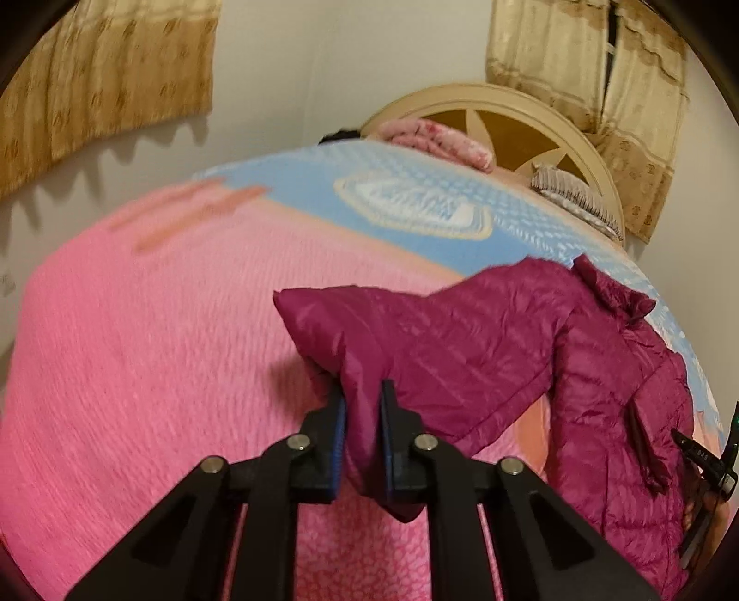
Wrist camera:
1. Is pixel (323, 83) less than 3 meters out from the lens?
Yes
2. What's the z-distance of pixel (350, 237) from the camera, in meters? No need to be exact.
Around 0.34 meters.
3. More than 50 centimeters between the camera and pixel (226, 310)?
No
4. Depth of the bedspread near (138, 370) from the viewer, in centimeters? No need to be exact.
I'd estimate 15 centimeters.
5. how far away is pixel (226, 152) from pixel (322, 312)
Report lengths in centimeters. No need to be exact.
About 150 centimeters apart.
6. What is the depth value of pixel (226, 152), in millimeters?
Its depth is about 1165 millimeters.
